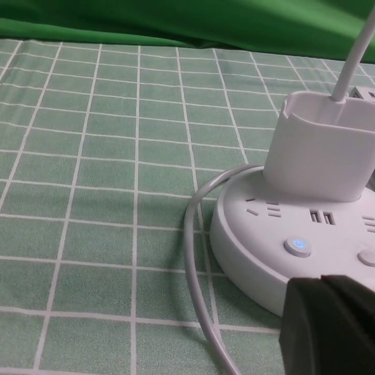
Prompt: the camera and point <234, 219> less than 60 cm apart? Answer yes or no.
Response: yes

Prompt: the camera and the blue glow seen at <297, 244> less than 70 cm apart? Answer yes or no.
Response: yes

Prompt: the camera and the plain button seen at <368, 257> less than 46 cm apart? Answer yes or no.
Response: yes

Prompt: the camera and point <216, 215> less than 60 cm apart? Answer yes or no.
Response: yes

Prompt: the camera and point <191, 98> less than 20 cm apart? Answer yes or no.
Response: no

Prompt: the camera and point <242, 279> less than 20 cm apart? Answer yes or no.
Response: no

